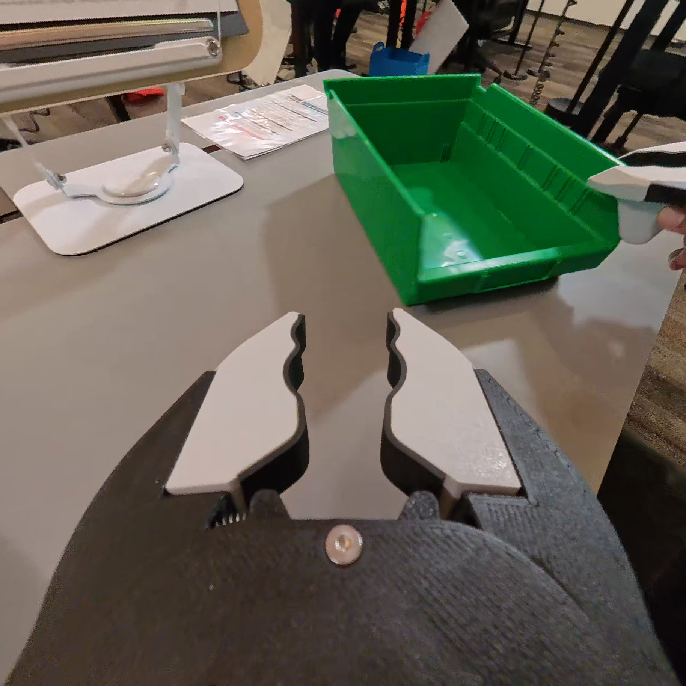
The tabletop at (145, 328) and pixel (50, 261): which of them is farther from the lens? pixel (50, 261)
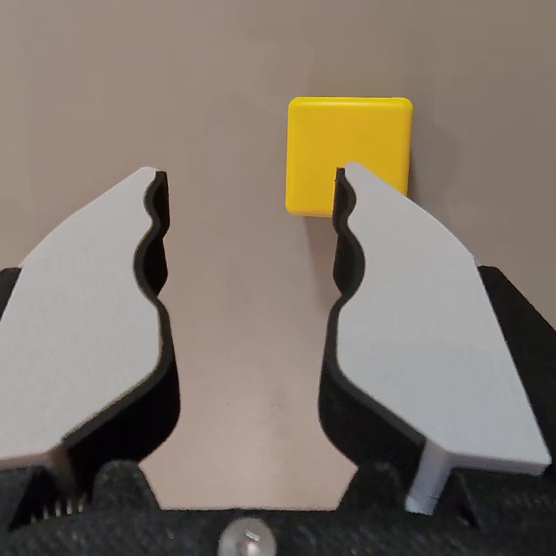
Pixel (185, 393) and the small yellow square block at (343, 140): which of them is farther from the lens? pixel (185, 393)
